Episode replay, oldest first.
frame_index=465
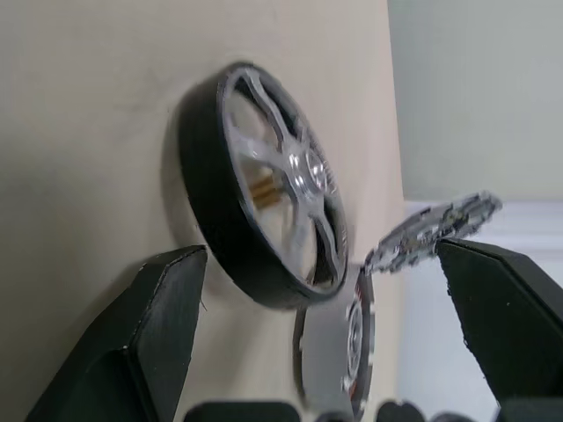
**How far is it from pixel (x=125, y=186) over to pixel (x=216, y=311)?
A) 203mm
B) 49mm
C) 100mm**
B

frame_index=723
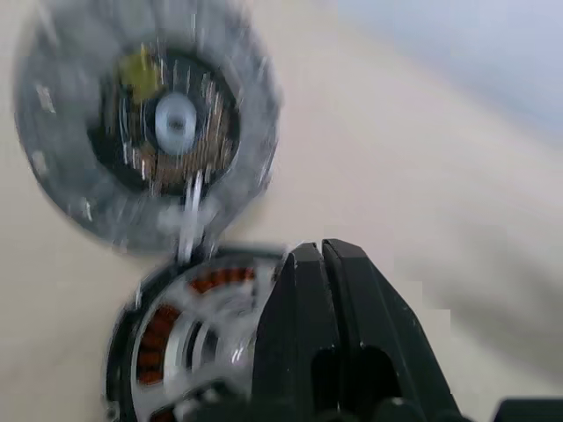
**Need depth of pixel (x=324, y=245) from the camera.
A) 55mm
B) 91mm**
B

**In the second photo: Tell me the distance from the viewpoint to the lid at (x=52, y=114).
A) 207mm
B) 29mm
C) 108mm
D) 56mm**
C

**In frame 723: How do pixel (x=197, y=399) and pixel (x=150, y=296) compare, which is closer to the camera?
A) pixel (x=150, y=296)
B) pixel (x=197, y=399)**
B

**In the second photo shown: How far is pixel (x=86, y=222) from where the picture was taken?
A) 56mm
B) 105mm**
B

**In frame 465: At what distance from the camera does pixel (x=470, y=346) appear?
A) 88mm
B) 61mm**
A

